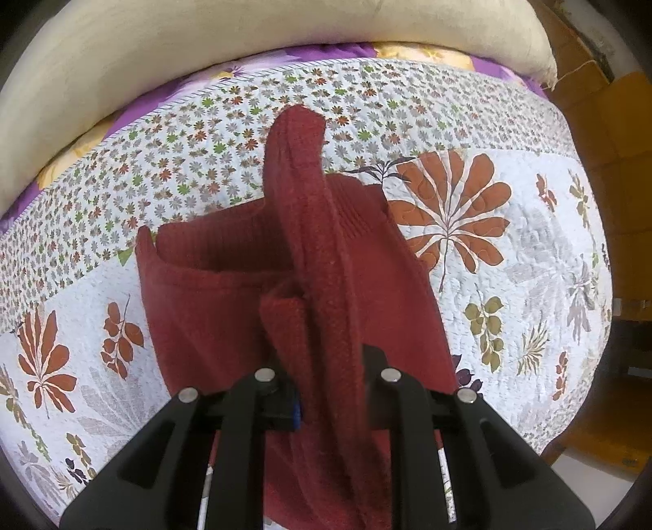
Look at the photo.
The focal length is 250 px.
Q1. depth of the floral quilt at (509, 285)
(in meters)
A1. about 0.241 metres

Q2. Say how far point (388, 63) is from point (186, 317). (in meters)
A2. about 0.380 metres

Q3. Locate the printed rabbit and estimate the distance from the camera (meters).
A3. This photo doesn't show any printed rabbit.

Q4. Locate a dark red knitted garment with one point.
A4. (212, 318)

